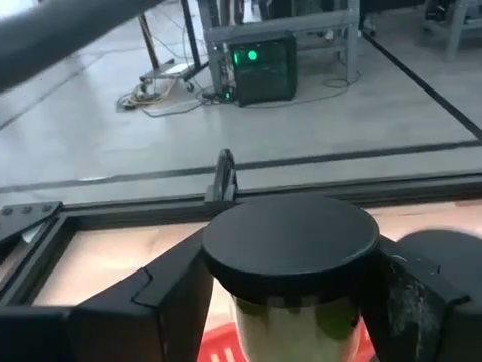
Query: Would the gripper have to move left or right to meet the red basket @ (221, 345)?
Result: Left.
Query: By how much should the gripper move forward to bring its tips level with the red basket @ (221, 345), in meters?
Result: About 0.053 meters.
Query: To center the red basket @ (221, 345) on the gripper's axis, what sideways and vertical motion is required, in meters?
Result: 0.029 meters to the left; 0.101 meters down.
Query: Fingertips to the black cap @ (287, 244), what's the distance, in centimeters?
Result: About 2.7 centimeters.
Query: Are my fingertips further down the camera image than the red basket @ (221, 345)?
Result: No.
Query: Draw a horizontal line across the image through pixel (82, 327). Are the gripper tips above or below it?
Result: Above.
